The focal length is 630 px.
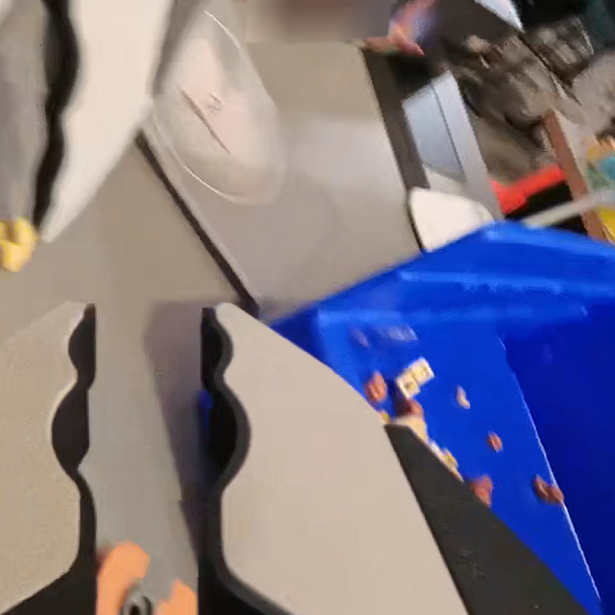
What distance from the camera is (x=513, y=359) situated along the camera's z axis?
1.494ft

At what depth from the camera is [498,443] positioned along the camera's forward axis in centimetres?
39.7

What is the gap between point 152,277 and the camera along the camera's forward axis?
0.872ft

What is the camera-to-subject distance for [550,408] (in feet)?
1.46

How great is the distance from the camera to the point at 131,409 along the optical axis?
0.23 meters

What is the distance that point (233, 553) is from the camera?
2.85 inches

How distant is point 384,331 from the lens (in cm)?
28.0

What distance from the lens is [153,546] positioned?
0.21 metres

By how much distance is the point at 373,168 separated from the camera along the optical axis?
0.49m
